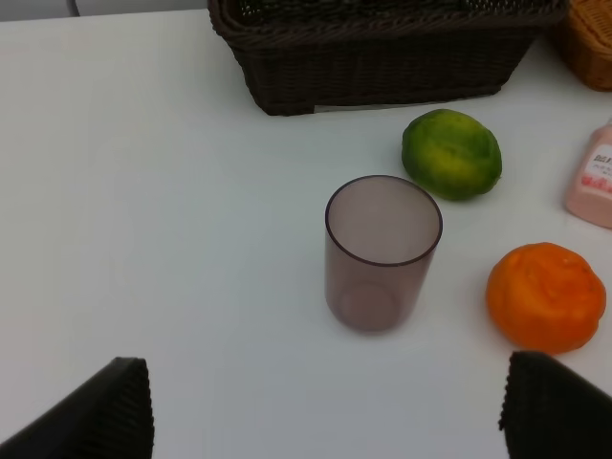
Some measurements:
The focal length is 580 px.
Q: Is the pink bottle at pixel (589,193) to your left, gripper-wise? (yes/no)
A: No
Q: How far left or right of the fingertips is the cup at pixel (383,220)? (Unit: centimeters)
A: 4.3 centimeters right or so.
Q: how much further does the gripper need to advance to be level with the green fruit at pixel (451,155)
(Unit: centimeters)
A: Still 31.8 centimeters.
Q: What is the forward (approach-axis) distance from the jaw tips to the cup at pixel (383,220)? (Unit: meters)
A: 0.232 meters in the pointing direction.
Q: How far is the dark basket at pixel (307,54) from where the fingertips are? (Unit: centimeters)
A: My estimate: 37.2 centimeters.
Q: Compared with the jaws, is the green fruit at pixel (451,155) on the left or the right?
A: For the green fruit at pixel (451,155), it's right.
